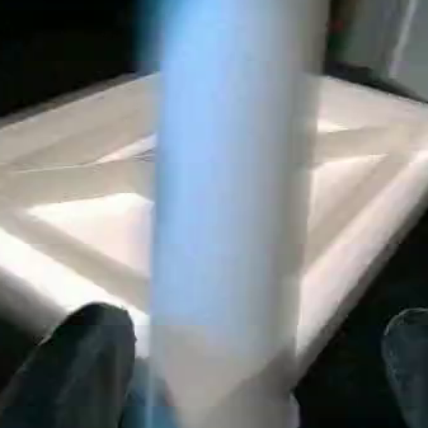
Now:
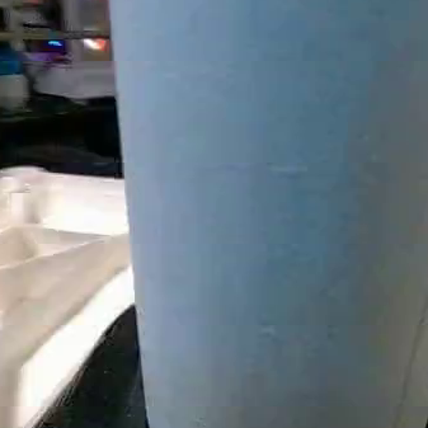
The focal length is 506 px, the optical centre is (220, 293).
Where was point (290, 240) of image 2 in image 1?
out of view
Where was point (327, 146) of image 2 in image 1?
out of view
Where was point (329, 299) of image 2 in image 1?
out of view
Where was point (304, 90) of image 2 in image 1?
out of view
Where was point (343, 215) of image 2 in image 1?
out of view
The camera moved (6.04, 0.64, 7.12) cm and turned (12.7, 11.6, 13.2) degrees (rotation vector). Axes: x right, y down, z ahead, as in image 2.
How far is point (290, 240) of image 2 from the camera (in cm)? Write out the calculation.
Match in image 1: out of view, so can't triangulate
Estimated depth ~ 5.0 cm
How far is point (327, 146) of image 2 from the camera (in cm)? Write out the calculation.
Match in image 1: out of view, so can't triangulate
Estimated depth ~ 4.5 cm
